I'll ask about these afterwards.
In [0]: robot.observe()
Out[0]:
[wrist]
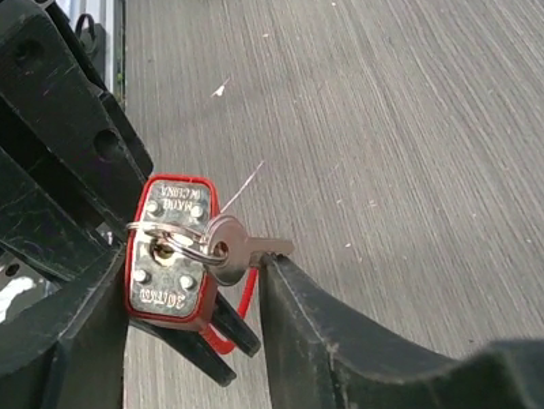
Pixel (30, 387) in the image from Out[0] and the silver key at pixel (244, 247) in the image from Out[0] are 7.5cm apart.
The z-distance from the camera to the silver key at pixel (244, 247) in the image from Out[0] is 13.2cm.
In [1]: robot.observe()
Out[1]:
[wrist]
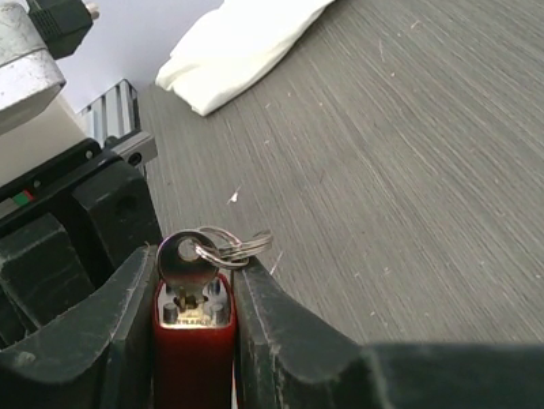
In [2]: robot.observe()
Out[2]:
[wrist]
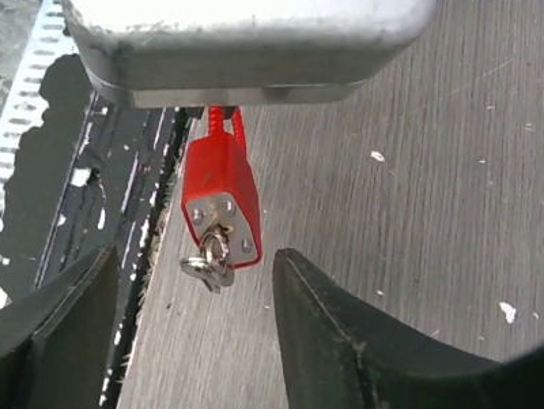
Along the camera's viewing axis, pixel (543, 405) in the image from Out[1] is 3.5cm out.
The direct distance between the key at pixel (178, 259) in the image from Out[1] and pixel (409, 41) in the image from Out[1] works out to 46.4cm.
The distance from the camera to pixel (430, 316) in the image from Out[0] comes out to 32.4cm.
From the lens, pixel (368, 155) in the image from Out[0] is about 39.3cm away.
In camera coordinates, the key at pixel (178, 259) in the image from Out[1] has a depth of 12.4cm.
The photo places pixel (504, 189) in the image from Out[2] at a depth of 31.0cm.
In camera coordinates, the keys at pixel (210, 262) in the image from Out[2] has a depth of 15.9cm.
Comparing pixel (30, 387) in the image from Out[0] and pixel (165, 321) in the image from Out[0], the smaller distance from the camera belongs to pixel (30, 387) in the image from Out[0].
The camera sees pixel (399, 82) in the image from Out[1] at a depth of 50.5cm.
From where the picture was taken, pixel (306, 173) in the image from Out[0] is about 40.2cm away.
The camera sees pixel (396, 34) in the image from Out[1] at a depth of 54.6cm.
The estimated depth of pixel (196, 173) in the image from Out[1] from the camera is 58.1cm.
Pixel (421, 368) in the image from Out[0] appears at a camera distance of 7.2cm.
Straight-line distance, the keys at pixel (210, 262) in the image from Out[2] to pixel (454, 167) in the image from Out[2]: 20.2cm.
